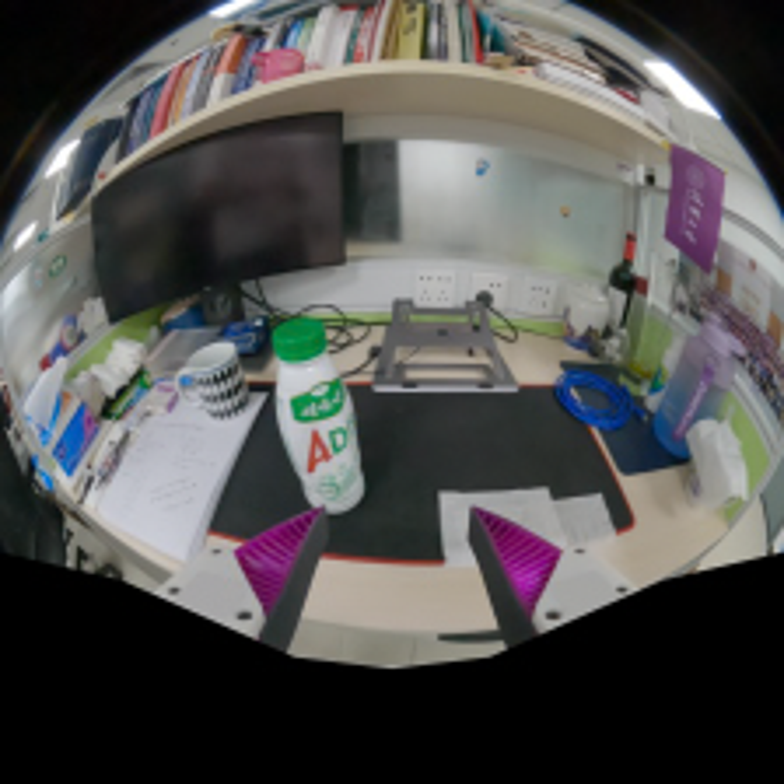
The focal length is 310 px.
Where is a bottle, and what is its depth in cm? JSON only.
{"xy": [320, 414], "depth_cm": 22.7}
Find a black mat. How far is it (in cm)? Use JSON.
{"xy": [456, 463], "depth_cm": 36.1}
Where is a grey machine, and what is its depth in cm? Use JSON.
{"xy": [442, 337], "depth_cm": 53.5}
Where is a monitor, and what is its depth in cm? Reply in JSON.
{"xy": [218, 218], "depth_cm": 42.2}
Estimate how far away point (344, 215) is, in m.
0.500
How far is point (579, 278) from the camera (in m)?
0.576
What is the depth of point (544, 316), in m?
0.624
